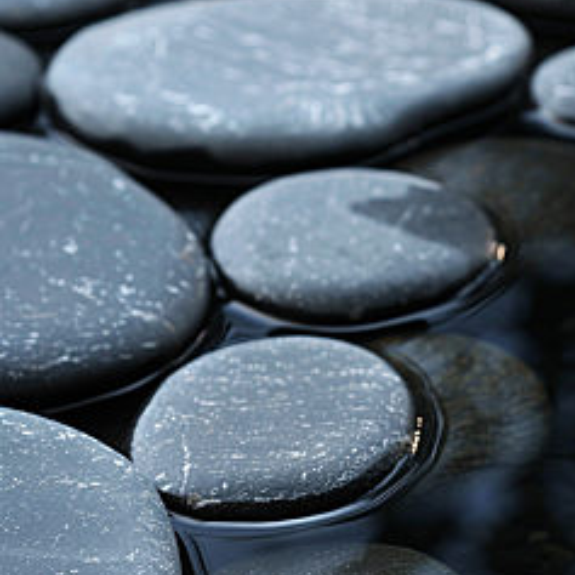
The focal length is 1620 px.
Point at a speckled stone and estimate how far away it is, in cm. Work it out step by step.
Pixel: (285, 73)
Edges: (52, 93), (527, 54)
Size in pixels = √((527 − 52)² + (93 − 54)²) = 477 px
True size ≈ 35.9 cm
Depth = focal length × true size / size in pixels = 1620 × 35.9 / 477 = 121.9 cm
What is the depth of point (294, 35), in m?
1.273
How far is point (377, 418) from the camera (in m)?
0.942
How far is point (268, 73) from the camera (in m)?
1.221
